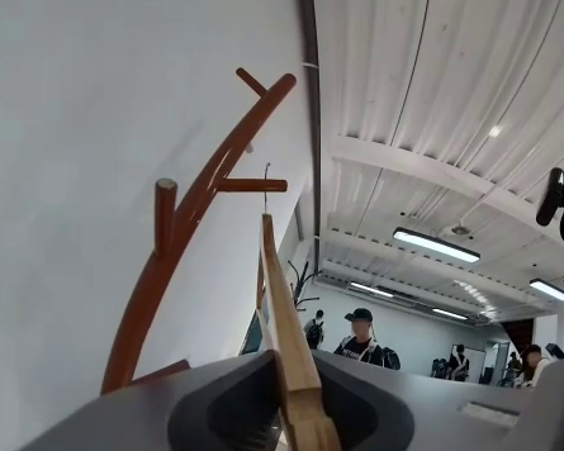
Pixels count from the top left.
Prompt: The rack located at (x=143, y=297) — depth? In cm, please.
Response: 16cm.

